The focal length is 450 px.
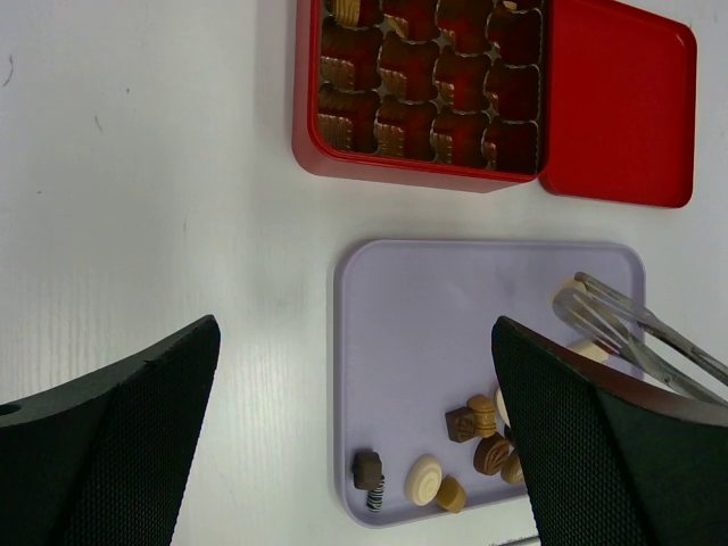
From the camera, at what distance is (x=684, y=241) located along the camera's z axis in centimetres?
46.1

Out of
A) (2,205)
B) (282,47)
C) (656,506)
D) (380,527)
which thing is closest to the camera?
(656,506)

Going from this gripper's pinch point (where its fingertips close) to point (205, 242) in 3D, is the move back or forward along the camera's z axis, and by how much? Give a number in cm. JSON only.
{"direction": "forward", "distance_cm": 15.5}

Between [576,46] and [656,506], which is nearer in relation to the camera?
[656,506]

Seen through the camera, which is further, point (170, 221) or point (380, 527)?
point (380, 527)

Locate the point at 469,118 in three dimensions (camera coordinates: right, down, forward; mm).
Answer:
(82, -124, 351)

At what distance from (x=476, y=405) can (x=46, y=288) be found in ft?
1.048

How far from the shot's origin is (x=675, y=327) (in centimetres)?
45.9

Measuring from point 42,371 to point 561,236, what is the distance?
0.413 m

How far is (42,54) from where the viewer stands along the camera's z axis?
0.270 metres

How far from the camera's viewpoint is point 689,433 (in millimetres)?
61

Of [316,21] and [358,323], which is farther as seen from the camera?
[358,323]

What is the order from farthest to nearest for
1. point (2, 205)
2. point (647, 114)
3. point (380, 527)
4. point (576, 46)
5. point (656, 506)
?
1. point (647, 114)
2. point (576, 46)
3. point (380, 527)
4. point (2, 205)
5. point (656, 506)

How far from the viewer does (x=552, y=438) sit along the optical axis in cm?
10.4

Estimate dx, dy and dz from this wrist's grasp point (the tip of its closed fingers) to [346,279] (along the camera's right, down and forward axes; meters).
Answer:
(-0.011, -0.015, 0.186)

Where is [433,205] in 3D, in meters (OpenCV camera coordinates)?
(0.056, -0.057, 0.363)

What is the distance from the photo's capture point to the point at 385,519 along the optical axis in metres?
0.347

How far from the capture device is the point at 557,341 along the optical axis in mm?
405

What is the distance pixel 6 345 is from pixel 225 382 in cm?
13.2

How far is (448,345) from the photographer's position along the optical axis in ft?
1.204

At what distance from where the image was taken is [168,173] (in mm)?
296

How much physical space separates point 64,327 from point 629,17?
1.796 feet

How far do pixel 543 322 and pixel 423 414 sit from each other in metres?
0.138

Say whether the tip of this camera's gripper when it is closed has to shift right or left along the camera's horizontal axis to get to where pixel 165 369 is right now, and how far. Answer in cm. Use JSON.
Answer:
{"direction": "left", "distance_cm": 4.5}

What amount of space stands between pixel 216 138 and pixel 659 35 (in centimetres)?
44.3

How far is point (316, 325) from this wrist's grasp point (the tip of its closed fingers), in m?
0.186

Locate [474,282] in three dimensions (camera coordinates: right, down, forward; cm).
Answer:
(9.2, 0.6, 37.5)
